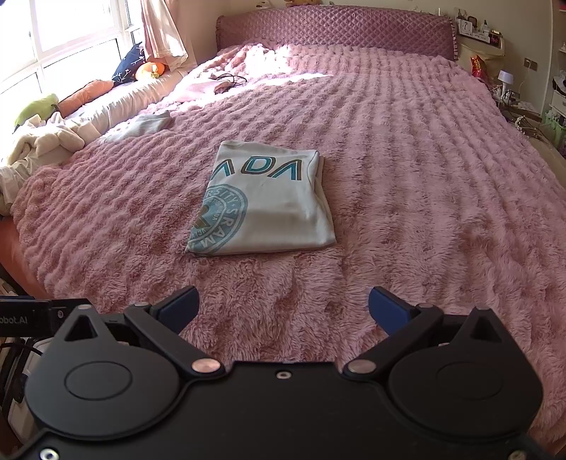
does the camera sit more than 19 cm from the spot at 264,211 Yes
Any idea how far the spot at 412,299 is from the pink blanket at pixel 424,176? 32.1 cm
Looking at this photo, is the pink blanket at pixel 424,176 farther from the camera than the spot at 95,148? No
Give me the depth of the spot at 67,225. 49.9 cm
